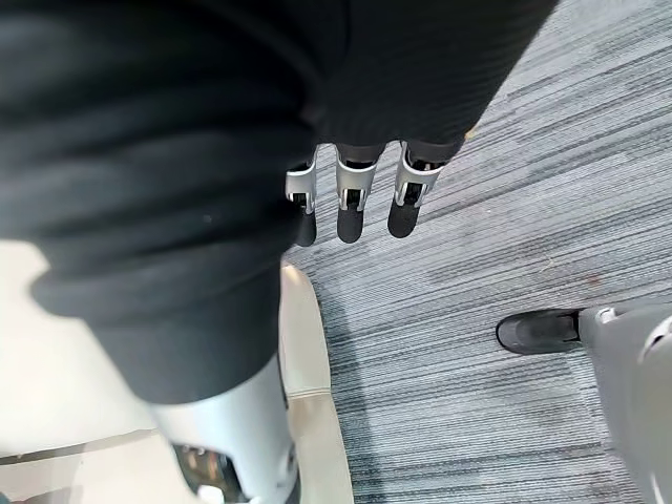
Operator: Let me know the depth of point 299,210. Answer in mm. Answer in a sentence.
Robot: In camera coordinates, point 299,210 has a depth of 68 millimetres.
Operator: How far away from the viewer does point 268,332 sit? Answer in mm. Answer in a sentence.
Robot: Point 268,332 has a depth from the camera of 65 millimetres.
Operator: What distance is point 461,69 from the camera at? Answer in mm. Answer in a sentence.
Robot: Point 461,69 appears at a camera distance of 63 millimetres.
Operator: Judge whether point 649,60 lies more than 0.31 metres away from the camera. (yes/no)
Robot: Yes
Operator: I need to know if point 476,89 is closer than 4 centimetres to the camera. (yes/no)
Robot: No
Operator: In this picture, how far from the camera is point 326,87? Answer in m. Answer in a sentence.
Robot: Point 326,87 appears at a camera distance of 0.061 metres.
